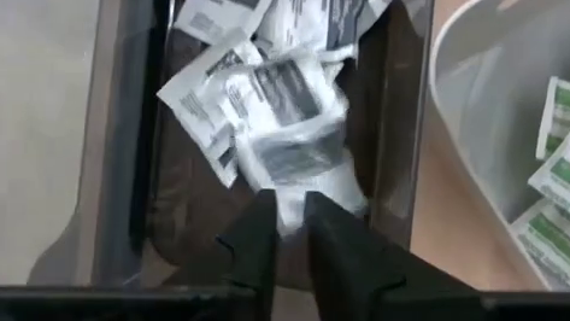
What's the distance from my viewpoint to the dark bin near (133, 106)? 197 mm.
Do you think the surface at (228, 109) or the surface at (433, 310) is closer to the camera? The surface at (433, 310).
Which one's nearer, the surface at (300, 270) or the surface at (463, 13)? The surface at (463, 13).
